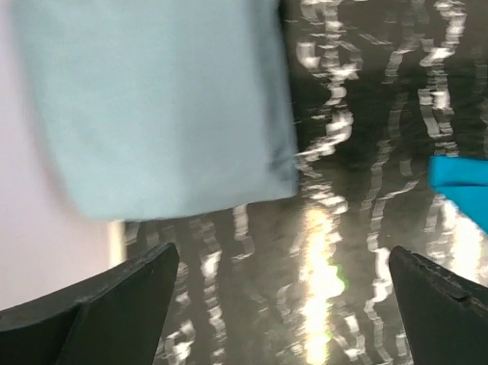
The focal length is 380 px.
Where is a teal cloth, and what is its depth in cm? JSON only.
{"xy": [156, 73], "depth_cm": 32.4}
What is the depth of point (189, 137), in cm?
32.0
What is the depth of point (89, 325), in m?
0.086
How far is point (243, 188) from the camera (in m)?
0.316
